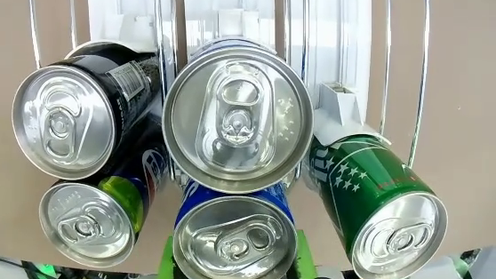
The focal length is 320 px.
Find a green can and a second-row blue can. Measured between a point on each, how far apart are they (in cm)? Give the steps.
Green can: at (388, 216), depth: about 11.9 cm
Second-row blue can: at (234, 241), depth: about 12.6 cm
Difference across the image: about 6.5 cm
Depth difference = 12.6 - 11.9 = 0.7 cm
Straight-line distance = sqrt(difference across the image^2 + depth difference^2) = sqrt(6.5^2 + 0.7^2) = 6.5 cm
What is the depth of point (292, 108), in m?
0.10
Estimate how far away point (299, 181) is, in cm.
27.4
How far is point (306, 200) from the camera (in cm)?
28.2
